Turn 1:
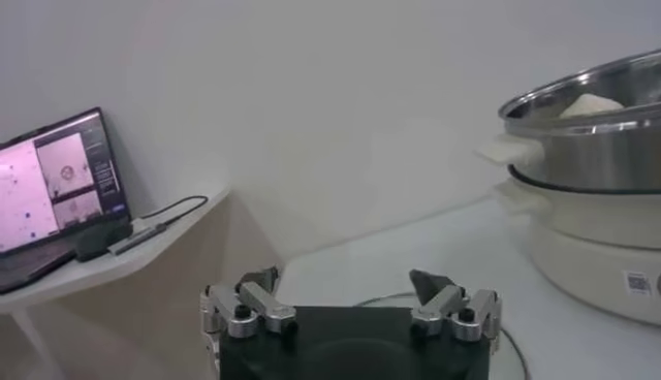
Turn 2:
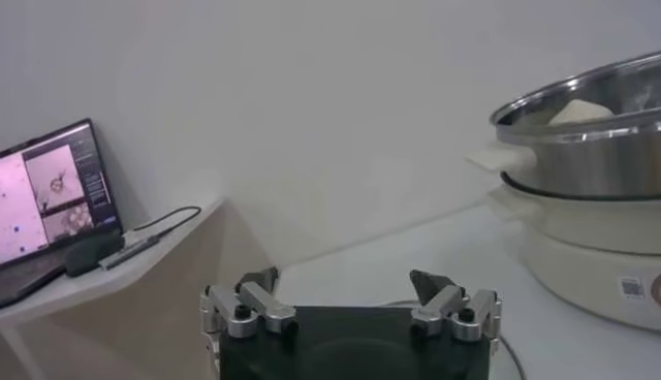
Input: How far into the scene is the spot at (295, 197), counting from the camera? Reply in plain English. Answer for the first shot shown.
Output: Maybe 74.1 centimeters.
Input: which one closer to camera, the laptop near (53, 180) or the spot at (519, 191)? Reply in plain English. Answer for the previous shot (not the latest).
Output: It's the spot at (519, 191).
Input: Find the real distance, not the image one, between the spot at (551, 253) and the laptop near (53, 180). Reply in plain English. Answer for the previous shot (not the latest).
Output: Around 92.4 centimeters.
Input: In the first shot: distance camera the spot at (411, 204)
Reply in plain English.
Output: 72.6 centimeters, roughly.
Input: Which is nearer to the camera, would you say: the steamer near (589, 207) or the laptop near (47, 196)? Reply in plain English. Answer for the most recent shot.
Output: Closer: the steamer
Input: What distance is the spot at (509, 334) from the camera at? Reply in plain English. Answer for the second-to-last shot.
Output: Around 37.9 centimeters.
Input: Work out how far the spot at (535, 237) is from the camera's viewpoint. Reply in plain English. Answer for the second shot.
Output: I'd estimate 40.6 centimeters.
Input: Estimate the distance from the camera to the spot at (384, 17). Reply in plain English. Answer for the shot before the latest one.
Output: Somewhere near 63.2 centimeters.
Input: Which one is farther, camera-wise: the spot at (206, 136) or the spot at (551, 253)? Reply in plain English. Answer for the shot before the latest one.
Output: Probably the spot at (206, 136).
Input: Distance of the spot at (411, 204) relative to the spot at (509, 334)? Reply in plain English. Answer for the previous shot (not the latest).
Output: 37.3 centimeters
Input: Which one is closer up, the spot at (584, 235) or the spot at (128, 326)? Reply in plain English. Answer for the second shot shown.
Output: The spot at (584, 235), it seems.
